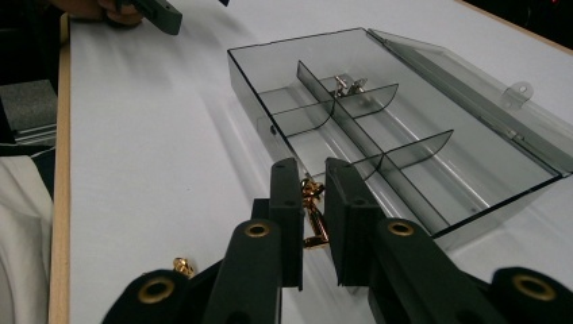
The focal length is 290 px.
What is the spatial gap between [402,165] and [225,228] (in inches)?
4.92

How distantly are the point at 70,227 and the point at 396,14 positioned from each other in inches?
16.79

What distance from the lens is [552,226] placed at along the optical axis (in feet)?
0.597

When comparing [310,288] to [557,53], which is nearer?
[310,288]

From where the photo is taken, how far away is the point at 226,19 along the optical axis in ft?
1.174

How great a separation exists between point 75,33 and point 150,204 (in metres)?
0.259

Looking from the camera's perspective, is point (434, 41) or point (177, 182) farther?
point (434, 41)

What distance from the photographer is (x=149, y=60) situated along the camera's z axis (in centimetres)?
28.8

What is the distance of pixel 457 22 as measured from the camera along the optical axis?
38.6 centimetres

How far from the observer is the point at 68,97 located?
24.7 cm

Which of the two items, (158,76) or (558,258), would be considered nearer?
(558,258)

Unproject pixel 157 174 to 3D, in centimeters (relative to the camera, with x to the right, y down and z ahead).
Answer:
(-8.5, 0.9, 19.5)

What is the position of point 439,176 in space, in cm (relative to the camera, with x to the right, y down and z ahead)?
(10.6, 1.0, 20.1)

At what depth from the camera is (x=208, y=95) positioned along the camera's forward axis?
10.07 inches

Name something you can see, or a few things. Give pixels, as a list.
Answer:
- small gold fitting [311, 215]

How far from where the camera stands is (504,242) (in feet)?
0.567

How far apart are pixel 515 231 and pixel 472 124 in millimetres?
70

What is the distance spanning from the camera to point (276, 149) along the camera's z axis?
18.0cm
